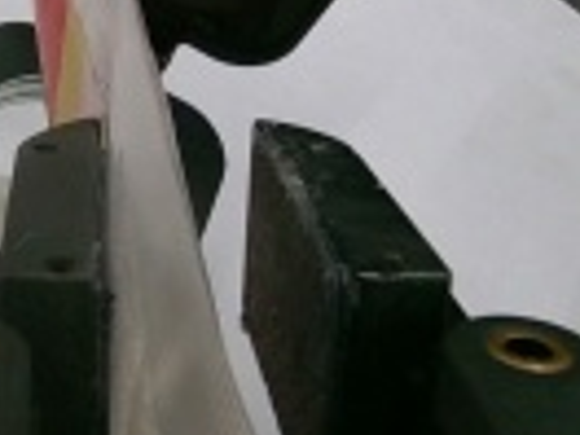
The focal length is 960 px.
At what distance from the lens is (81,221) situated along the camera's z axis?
0.285ft

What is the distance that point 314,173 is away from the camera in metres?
0.10

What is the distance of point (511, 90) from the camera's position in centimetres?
43.6

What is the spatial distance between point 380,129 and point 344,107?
0.053 ft

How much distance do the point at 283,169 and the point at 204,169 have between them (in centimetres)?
14.2

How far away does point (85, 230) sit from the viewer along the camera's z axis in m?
0.09

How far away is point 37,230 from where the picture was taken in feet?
0.28

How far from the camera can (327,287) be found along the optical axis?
3.36 inches

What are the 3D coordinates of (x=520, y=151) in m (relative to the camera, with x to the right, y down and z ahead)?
(0.092, -0.028, 0.423)

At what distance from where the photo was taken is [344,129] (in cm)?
38.4

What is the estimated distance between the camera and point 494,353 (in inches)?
3.16

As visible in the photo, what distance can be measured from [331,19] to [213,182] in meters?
0.18

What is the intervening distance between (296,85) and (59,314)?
1.023 ft

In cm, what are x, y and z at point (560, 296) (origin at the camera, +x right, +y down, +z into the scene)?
(10.1, 3.0, 39.9)

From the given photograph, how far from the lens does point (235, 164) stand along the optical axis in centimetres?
35.3

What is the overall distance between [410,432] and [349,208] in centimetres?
2.1

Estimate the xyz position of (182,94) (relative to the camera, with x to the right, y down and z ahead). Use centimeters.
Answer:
(-4.0, -4.6, 35.5)
